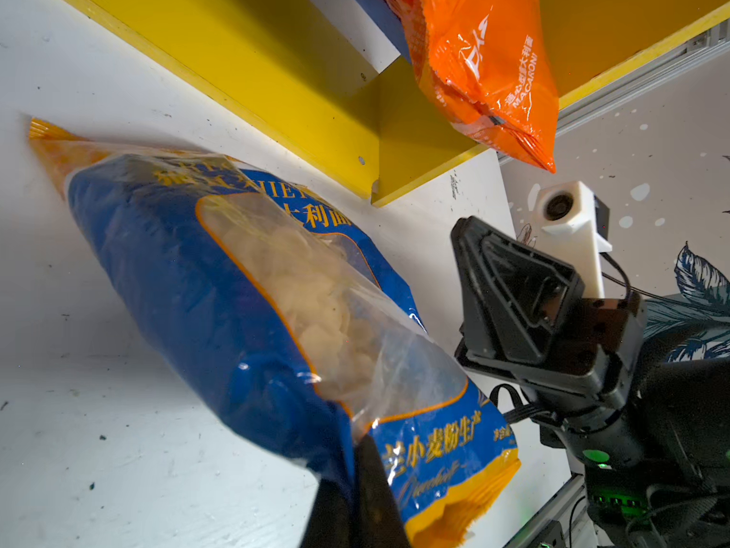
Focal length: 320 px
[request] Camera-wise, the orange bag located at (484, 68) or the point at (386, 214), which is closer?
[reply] orange bag located at (484, 68)
